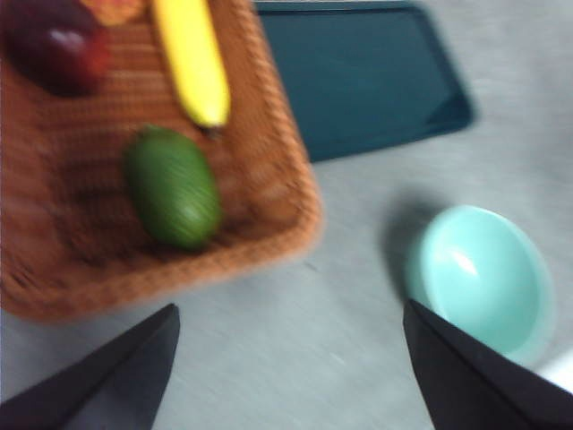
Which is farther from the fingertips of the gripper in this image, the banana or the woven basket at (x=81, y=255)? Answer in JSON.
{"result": "banana"}

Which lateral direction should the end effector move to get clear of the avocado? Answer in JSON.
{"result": "right"}

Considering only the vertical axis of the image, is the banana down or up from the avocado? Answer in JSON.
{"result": "up"}

